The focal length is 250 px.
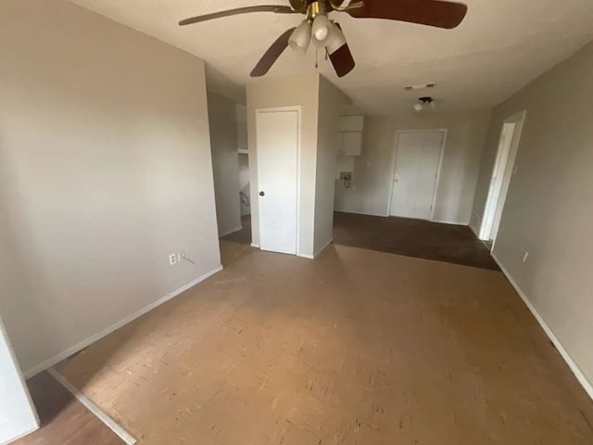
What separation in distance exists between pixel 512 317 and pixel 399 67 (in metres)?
2.71

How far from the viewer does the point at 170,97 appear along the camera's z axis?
2.33 m

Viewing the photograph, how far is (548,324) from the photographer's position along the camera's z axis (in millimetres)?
2139

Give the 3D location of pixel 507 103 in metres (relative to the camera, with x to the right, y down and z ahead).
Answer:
(3.39, -1.92, 3.99)

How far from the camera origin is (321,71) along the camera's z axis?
2.87m

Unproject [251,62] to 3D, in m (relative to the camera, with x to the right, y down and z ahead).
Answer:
(-0.47, -1.67, 2.59)

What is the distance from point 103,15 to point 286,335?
2.79 metres

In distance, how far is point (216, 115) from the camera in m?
4.15

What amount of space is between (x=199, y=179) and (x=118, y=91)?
1045mm

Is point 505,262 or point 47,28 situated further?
point 505,262

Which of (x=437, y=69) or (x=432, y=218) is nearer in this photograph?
(x=437, y=69)

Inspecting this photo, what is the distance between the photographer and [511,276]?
2953mm

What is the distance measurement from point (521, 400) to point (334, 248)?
2.64m

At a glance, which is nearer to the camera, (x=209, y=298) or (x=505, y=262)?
(x=209, y=298)

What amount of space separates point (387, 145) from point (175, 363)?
572 cm

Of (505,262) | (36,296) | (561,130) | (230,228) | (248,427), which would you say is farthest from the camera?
(230,228)

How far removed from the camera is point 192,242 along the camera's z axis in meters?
2.79

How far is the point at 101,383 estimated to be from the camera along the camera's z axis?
5.34ft

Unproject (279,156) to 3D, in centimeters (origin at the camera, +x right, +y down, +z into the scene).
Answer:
(-24, -92, 343)

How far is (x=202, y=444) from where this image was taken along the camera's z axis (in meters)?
1.29

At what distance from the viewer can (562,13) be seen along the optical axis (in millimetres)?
1645

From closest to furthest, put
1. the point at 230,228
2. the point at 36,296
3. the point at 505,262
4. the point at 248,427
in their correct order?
the point at 248,427
the point at 36,296
the point at 505,262
the point at 230,228

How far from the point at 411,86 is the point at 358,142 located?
2.36 m
